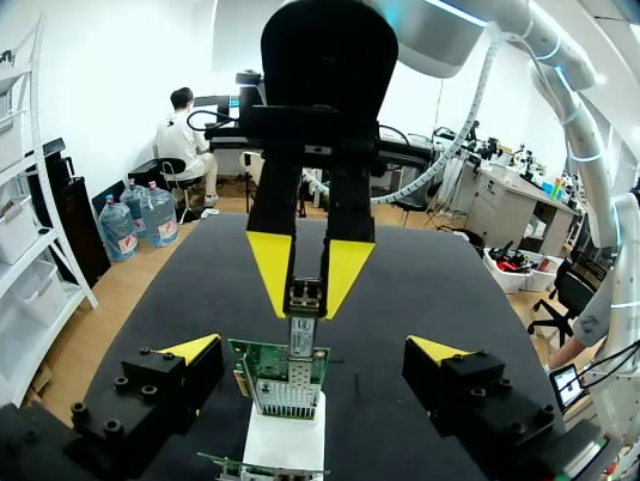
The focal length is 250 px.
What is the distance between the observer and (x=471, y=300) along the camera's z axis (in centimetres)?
40.2

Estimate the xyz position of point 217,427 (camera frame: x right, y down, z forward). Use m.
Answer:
(-0.109, 0.201, 0.198)

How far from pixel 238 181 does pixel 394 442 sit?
313.7cm

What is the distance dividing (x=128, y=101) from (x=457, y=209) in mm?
3587

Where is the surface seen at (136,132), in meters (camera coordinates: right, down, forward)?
(-1.781, -1.083, 1.820)

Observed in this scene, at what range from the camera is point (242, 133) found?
0.447 feet

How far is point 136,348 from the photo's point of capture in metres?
0.256

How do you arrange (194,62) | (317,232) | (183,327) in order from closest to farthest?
(183,327) < (317,232) < (194,62)

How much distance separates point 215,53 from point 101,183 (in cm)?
201.1

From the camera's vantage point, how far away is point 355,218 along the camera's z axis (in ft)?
0.396

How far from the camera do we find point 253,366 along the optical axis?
0.507 ft

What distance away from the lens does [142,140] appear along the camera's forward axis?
6.360ft

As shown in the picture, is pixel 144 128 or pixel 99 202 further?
pixel 144 128

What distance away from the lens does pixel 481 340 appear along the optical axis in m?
0.323

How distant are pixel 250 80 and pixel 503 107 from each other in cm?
353.0

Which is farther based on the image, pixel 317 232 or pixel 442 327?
pixel 317 232

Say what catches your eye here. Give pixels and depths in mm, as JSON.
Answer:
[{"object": "optical module", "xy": [303, 299], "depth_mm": 118}, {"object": "end board", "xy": [279, 376], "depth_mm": 163}]

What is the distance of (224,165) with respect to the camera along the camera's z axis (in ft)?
9.602
